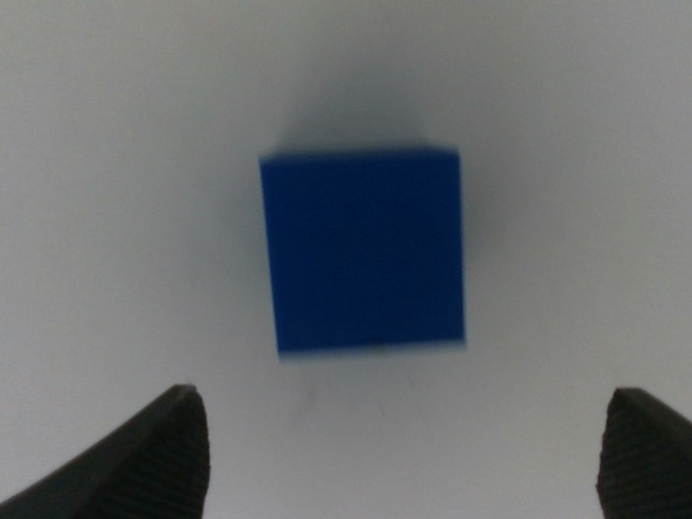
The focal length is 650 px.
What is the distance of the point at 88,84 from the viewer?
21.0 centimetres

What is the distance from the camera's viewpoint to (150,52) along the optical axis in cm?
20.8

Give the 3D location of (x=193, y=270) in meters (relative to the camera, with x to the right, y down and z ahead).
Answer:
(-0.051, 0.004, 0.222)

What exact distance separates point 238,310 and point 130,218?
4.7 centimetres

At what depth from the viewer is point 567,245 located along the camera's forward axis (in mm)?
223

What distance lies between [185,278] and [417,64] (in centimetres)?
10.5

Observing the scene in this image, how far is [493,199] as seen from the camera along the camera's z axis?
218 mm

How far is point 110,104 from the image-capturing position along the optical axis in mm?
211

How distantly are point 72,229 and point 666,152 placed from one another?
199mm

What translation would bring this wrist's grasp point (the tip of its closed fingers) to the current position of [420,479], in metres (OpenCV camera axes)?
(0.016, 0.050, 0.124)

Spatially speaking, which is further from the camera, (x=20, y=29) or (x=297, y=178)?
(x=20, y=29)

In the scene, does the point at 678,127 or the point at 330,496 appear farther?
the point at 330,496

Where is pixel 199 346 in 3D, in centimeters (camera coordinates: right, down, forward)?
(-5.0, 3.0, 22.8)

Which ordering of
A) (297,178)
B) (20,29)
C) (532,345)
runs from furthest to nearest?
(532,345), (20,29), (297,178)

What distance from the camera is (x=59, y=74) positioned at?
209 mm

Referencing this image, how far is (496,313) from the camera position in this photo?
227 mm

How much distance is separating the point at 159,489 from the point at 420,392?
0.150m

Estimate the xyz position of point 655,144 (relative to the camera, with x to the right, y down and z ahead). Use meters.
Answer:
(0.103, -0.038, 0.215)

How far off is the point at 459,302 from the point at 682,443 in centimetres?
8.3

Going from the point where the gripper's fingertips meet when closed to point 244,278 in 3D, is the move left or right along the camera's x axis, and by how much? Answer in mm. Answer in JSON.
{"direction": "left", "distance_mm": 46}

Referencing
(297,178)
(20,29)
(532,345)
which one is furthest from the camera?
(532,345)

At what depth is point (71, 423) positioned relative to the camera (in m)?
0.232

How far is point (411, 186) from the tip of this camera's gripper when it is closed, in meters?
0.068

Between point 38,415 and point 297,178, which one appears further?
point 38,415

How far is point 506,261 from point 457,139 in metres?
0.045

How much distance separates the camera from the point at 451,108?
8.34 inches

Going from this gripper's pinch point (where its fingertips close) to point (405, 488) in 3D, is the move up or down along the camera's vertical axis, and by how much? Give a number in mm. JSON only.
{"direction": "down", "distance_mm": 54}
